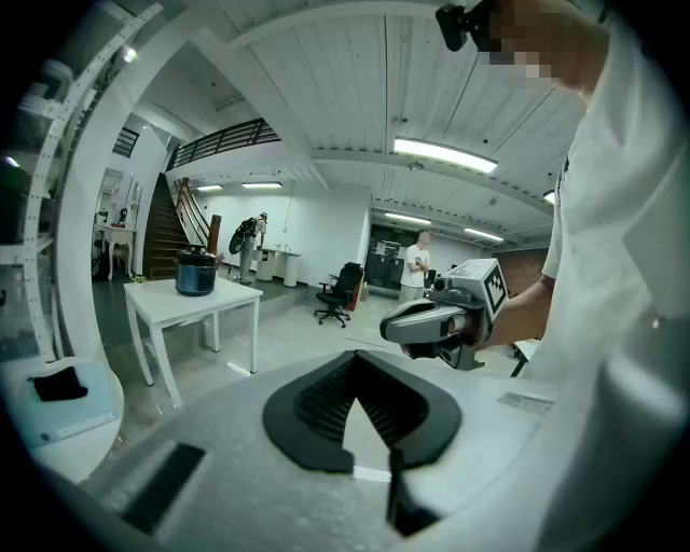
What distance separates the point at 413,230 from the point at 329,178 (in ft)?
11.97

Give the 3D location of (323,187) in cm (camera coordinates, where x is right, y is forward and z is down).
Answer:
(-62.4, 365.0, -208.9)

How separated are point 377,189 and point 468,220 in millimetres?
2632

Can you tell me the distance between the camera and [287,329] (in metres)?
2.19

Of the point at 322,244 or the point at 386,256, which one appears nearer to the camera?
the point at 322,244

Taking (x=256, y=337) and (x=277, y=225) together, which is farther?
(x=277, y=225)

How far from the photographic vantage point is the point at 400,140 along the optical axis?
4.443ft

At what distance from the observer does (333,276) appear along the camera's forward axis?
132.59 inches

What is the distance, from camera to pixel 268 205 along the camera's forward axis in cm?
389.2

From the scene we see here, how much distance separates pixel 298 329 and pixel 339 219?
2552 mm

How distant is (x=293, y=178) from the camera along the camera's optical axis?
3.57m

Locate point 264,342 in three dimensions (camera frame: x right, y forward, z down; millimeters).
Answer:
(-1018, 1730, 833)

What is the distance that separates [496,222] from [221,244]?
783.7cm

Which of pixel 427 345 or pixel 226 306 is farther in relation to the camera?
pixel 226 306

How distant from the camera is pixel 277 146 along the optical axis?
8.148ft

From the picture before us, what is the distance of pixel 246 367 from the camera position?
122.5 centimetres

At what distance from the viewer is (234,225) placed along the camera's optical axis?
13.386ft
